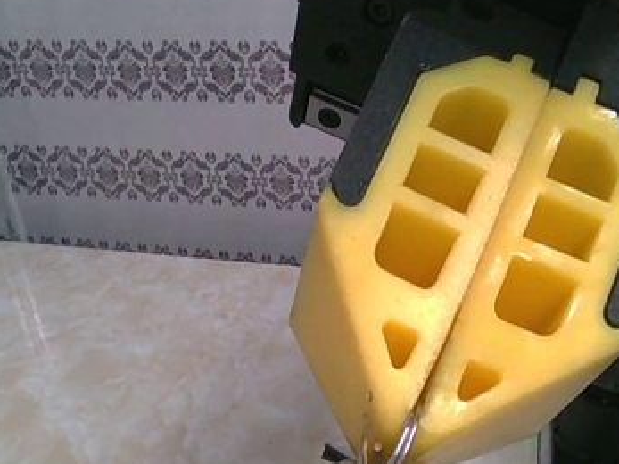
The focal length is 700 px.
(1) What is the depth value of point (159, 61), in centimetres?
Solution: 84.5cm
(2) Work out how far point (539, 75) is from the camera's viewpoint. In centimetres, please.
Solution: 11.3cm
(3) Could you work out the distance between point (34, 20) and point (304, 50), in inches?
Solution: 32.0in
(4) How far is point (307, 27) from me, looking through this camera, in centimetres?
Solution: 14.9cm
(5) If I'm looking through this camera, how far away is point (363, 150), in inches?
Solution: 4.2in
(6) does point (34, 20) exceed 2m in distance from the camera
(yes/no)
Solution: No
